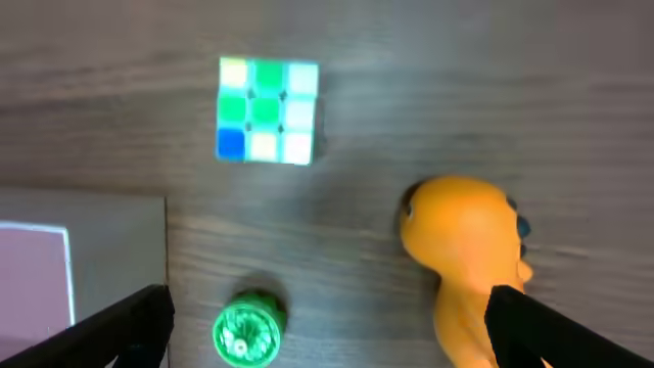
**For this image, determine the depth of the spot at pixel x=354, y=54. Round it.**
about 23 cm

**How far is the spot at pixel x=628, y=63 from where the picture was taken? Round it.**
about 22 cm

**Which is the more distant of the spot at pixel x=505, y=49 and the spot at pixel x=473, y=269?**
the spot at pixel x=505, y=49

